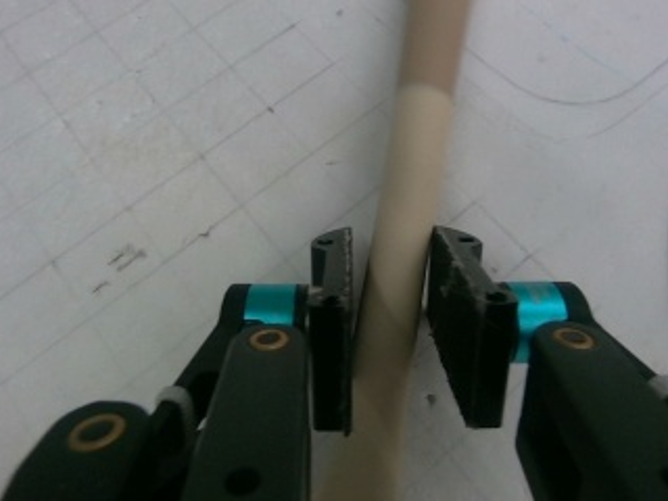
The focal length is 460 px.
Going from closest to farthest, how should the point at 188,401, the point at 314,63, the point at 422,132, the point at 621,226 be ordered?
1. the point at 188,401
2. the point at 422,132
3. the point at 621,226
4. the point at 314,63

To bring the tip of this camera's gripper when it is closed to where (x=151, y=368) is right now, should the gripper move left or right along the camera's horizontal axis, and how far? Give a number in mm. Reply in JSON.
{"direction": "left", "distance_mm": 55}

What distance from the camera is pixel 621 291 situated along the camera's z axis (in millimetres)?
110

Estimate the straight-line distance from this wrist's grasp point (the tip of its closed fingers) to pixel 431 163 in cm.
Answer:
3.3

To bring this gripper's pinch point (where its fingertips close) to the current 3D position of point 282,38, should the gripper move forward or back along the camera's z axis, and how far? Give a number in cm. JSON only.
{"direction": "forward", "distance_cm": 2.7}

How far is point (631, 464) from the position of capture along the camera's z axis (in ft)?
0.146

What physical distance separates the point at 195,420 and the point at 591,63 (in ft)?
0.461

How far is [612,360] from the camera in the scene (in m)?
0.060

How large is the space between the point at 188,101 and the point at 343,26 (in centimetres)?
5.2

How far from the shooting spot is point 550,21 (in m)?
0.136

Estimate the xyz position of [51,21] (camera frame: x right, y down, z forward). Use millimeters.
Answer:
(-90, -73, 145)

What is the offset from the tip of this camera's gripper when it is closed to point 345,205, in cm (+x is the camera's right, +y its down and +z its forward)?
(-0.8, -1.8, 0.8)

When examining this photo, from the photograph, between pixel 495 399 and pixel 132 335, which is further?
pixel 132 335

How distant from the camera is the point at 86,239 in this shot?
0.121 m

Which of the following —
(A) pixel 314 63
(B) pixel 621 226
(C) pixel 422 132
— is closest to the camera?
(C) pixel 422 132

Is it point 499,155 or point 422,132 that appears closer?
point 422,132

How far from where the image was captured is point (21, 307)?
0.382 ft

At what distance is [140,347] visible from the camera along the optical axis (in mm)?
112

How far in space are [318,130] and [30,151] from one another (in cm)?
8.3

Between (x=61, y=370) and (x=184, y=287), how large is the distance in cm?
3.5

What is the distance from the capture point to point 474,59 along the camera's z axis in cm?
13.3

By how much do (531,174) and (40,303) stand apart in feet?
0.434

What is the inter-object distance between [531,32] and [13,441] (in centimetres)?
17.6

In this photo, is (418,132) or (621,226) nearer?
(418,132)

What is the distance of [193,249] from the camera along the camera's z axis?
11.9 cm

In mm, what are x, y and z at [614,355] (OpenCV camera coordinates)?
(38, 14, 61)

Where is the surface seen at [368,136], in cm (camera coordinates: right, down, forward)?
(1.0, -3.2, 12.7)
